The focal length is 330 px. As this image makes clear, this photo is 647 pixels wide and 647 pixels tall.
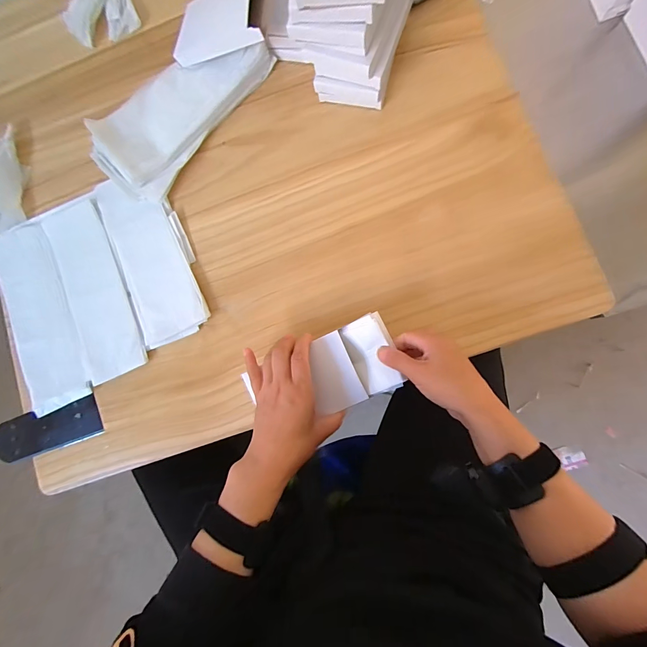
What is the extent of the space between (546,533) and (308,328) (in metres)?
0.305

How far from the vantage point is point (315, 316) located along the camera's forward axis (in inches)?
17.29

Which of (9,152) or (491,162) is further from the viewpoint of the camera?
(9,152)

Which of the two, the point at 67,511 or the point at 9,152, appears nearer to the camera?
the point at 9,152

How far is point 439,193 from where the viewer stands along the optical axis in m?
0.423

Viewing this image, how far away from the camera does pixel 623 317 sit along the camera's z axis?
0.840 meters

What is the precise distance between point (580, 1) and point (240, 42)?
1.669ft

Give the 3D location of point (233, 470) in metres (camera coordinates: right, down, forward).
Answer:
(-0.084, 0.138, 0.313)

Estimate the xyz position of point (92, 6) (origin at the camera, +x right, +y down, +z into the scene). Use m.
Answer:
(-0.353, -0.484, 0.507)

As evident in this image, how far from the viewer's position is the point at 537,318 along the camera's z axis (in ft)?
1.291

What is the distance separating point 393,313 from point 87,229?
44.6 centimetres

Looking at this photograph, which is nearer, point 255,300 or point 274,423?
point 274,423

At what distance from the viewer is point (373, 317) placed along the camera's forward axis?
360mm

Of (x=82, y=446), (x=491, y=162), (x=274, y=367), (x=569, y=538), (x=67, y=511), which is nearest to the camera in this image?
(x=569, y=538)

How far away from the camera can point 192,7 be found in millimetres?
438

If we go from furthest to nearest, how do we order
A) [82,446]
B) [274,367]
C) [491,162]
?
[82,446], [491,162], [274,367]

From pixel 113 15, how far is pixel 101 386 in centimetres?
56.3

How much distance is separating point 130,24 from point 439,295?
24.28 inches

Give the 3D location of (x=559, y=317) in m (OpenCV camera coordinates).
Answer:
(0.282, -0.007, 0.397)

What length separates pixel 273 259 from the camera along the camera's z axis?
45.5cm

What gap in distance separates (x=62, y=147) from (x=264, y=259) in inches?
13.19

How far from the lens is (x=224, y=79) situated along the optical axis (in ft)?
1.512

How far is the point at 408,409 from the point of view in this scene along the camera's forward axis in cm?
44.9
